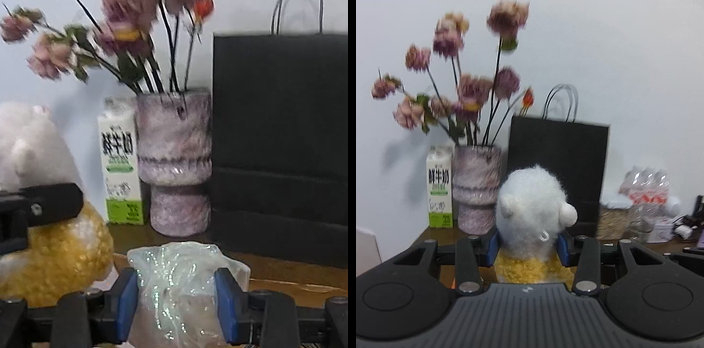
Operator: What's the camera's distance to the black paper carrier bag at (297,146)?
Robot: 18.7 in.
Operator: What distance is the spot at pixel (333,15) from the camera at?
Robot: 19.3 in.
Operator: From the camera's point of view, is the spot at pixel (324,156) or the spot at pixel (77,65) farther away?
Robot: The spot at pixel (77,65).
